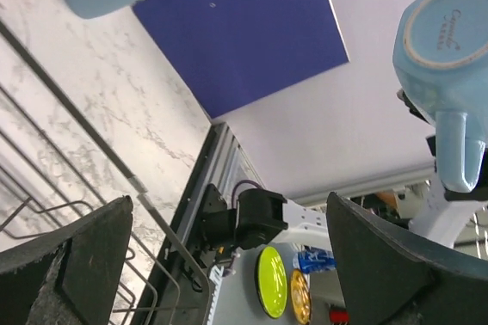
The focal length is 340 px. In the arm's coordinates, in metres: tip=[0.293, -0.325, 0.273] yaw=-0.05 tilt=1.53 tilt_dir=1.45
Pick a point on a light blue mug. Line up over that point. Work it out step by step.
Light blue mug: pixel (447, 51)
Going straight down, the gripper lands: left of the picture
Error right in the picture ≈ 0.036 m
Error up in the picture ≈ 0.072 m
Picture right, in the arm's axes = (cos(yaw), sin(yaw)) = (cos(-0.05), sin(-0.05)) = (0.999, -0.050)
Picture up, in the arm's axes = (-sin(yaw), cos(yaw)) = (0.050, 0.999)
Move = error right * picture right + error up * picture up = 0.036 * (0.999, -0.050) + 0.072 * (0.050, 0.999) = (0.040, 0.070) m
Goal = tip + move = (0.293, -0.325) + (0.040, 0.070) = (0.333, -0.255) m
Distance to move = sqrt(0.040^2 + 0.070^2) = 0.081 m
Already lined up (within 0.02 m)? 0.081 >= 0.02, so no
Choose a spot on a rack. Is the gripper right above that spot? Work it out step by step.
Rack: pixel (21, 185)
Going straight down, the gripper lands: left of the picture
Error right in the picture ≈ 0.024 m
Error up in the picture ≈ 0.102 m
Picture right, in the arm's axes = (cos(yaw), sin(yaw)) = (cos(-0.05), sin(-0.05)) = (0.999, -0.050)
Picture up, in the arm's axes = (-sin(yaw), cos(yaw)) = (0.050, 0.999)
Move = error right * picture right + error up * picture up = 0.024 * (0.999, -0.050) + 0.102 * (0.050, 0.999) = (0.029, 0.101) m
Goal = tip + move = (0.293, -0.325) + (0.029, 0.101) = (0.322, -0.224) m
Distance to move = sqrt(0.029^2 + 0.101^2) = 0.105 m
Lined up (within 0.02 m)? 0.105 >= 0.02, so no
